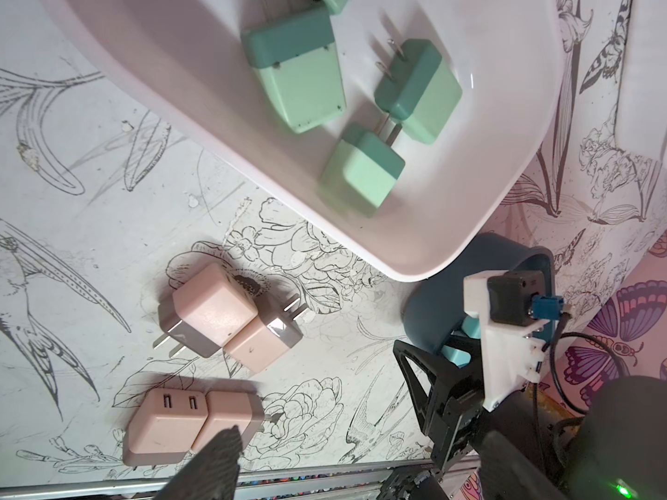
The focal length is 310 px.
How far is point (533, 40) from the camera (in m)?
0.188
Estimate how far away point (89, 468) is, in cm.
23.0
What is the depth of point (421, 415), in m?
0.283
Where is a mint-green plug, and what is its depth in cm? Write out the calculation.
Pixel: (291, 47)
Opposite edges: (261, 85), (338, 59)
Apparent size = √((338 - 261)² + (85 - 59)²) = 81 px
True size ≈ 4.1 cm
Depth = focal length · true size / apparent size = 310 · 4.1 / 81 = 15.7 cm
